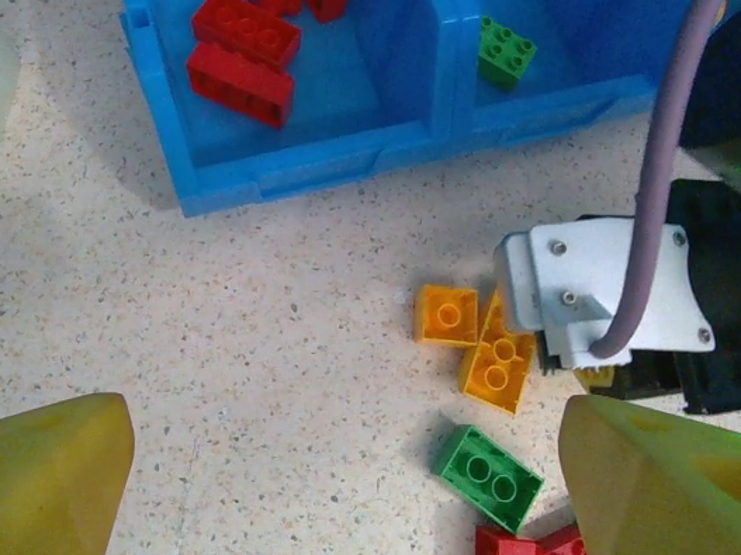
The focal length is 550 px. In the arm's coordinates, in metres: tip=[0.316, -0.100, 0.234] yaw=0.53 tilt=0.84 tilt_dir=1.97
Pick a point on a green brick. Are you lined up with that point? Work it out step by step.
Green brick: at (487, 477)
Where the gripper would land if lowered straight down: (288, 428)
Gap right in the picture ≈ 0.102 m
Gap up in the picture ≈ -0.023 m
Picture right, in the arm's axes = (cos(yaw), sin(yaw)) = (cos(0.53), sin(0.53)) = (0.863, 0.506)
Picture up, in the arm's axes = (-sin(yaw), cos(yaw)) = (-0.506, 0.863)
Move = gap right × picture right + gap up × picture up = 0.102 × (0.863, 0.506) + (-0.023) × (-0.506, 0.863) = (0.100, 0.032) m
Goal = tip + move = (0.316, -0.100) + (0.100, 0.032) = (0.416, -0.068) m
Length of the move = √(0.100² + 0.032²) = 0.105 m
Lined up (within 0.02 m)? 0.105 ≥ 0.02, so no
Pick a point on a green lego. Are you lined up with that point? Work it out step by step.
Green lego: at (506, 52)
Where the gripper would land if lowered straight down: (288, 428)
Gap right in the picture ≈ 0.138 m
Gap up in the picture ≈ 0.239 m
Picture right, in the arm's axes = (cos(yaw), sin(yaw)) = (cos(0.53), sin(0.53)) = (0.863, 0.506)
Picture up, in the arm's axes = (-sin(yaw), cos(yaw)) = (-0.506, 0.863)
Move = gap right × picture right + gap up × picture up = 0.138 × (0.863, 0.506) + 0.239 × (-0.506, 0.863) = (-0.002, 0.276) m
Goal = tip + move = (0.316, -0.100) + (-0.002, 0.276) = (0.314, 0.176) m
Length of the move = √((-0.002)² + 0.276²) = 0.276 m
Lined up (within 0.02 m)? 0.276 ≥ 0.02, so no
